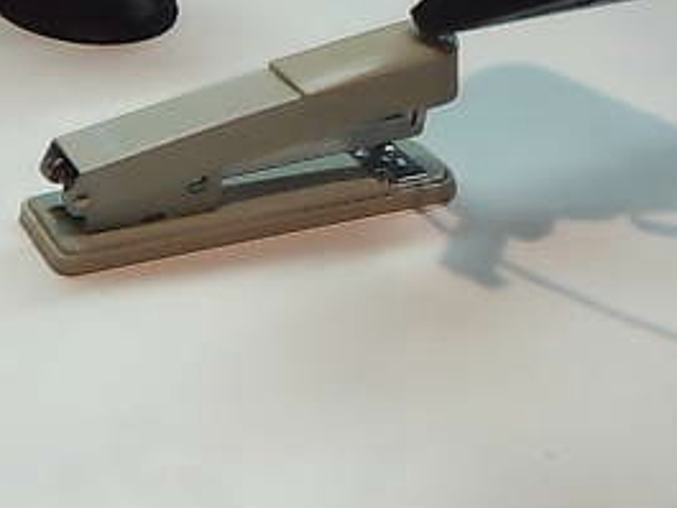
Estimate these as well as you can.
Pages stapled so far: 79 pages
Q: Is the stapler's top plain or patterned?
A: Plain, no pattern.
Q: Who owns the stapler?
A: Can't tell from the photo.
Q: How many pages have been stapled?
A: 79 pages have been stapled so far.
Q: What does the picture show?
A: A beige stapler on a pale surface, with a black object touching its raised end, another dark object at the top left, and a bluish shadow to the right.
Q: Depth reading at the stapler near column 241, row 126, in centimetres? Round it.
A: 36 centimetres
